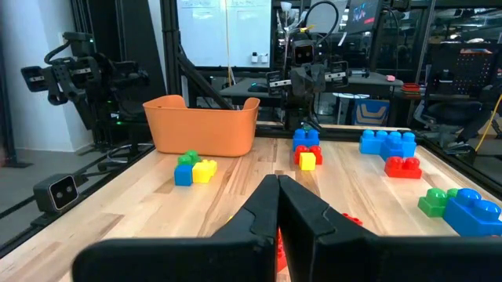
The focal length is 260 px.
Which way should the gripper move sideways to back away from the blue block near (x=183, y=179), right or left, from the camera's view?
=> right
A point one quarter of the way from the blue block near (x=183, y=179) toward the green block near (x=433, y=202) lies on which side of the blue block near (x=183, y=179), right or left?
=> right
